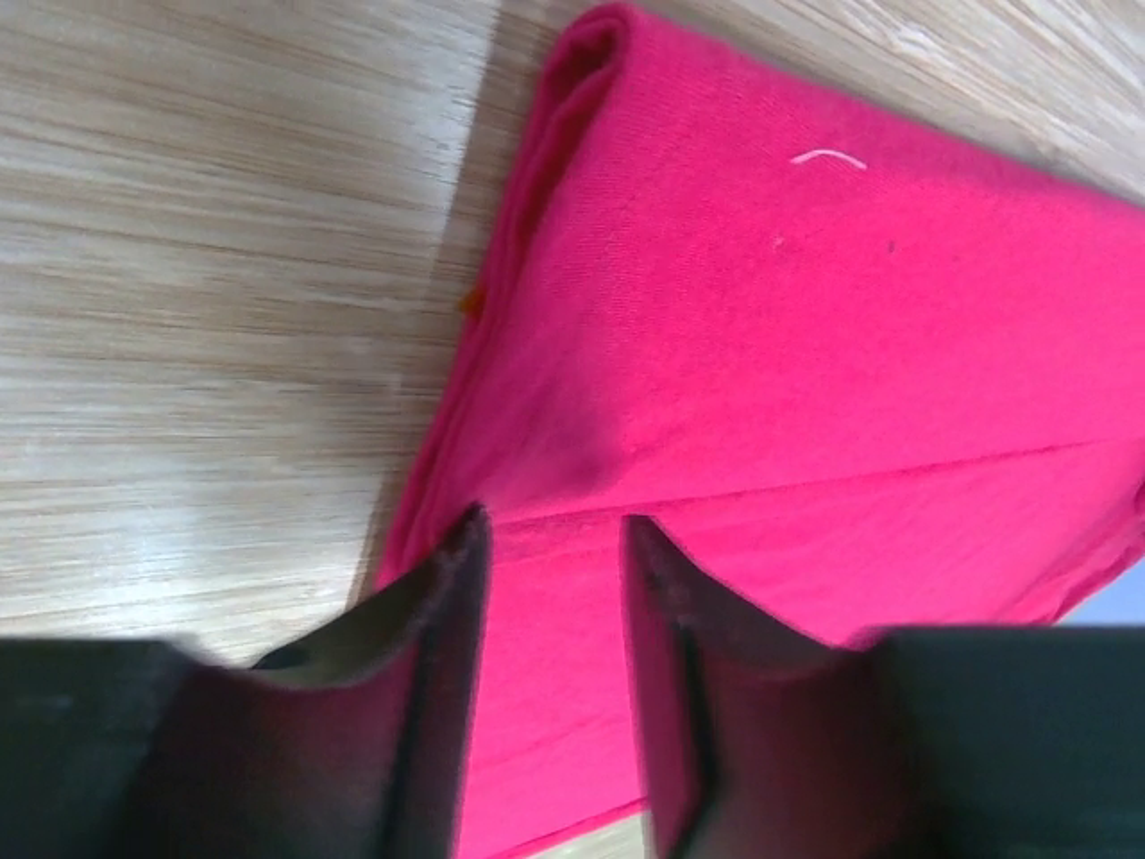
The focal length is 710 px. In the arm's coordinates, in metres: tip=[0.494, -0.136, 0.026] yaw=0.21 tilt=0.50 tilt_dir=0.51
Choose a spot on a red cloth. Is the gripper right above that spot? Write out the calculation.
Red cloth: pixel (861, 367)
Where the gripper would land: (543, 497)
Offset right in the image ≈ 0.094 m
Offset up in the image ≈ 0.004 m
Image right, in the arm's axes = (cos(yaw), sin(yaw)) = (cos(0.21), sin(0.21)) = (0.978, 0.208)
Image up, in the arm's axes = (-sin(yaw), cos(yaw)) = (-0.208, 0.978)
Move = offset right × image right + offset up × image up = 0.094 × (0.978, 0.208) + 0.004 × (-0.208, 0.978) = (0.091, 0.023) m
New position = tip + move = (0.494, -0.136) + (0.091, 0.023) = (0.585, -0.113) m
Length of the move = √(0.091² + 0.023²) = 0.094 m
Lined up (within 0.02 m)? 0.094 ≥ 0.02, so no
